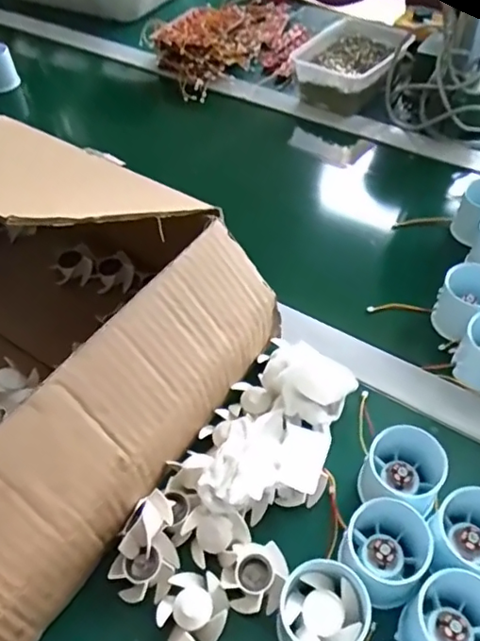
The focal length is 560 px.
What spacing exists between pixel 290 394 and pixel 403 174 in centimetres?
103.0

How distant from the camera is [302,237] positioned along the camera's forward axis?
2.334 meters

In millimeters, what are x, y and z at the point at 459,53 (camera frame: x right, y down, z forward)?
(272, -330, 677)

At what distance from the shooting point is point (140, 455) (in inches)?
15.18

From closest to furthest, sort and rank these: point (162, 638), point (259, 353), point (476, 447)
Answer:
point (162, 638) → point (476, 447) → point (259, 353)

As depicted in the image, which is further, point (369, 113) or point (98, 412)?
point (369, 113)

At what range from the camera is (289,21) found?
96.8cm

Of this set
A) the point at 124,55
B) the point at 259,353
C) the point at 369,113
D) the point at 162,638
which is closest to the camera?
the point at 162,638

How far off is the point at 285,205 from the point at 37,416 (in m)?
1.998

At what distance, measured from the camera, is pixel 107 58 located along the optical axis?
41.35 inches

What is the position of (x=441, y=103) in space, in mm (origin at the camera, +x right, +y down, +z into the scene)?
(250, -269, 682)

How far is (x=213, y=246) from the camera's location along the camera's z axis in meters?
0.430

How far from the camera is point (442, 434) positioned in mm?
441

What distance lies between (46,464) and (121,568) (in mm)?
93

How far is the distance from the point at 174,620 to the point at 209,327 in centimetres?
19.5

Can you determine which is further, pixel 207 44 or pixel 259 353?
pixel 207 44

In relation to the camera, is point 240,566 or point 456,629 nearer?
point 456,629

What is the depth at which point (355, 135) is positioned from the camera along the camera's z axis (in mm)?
790

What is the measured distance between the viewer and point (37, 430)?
342 millimetres

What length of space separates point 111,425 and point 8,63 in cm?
69.7

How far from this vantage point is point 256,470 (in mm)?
392

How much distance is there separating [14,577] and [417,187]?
4.058 feet

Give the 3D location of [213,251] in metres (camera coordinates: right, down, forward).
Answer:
(-0.020, -0.053, 0.429)
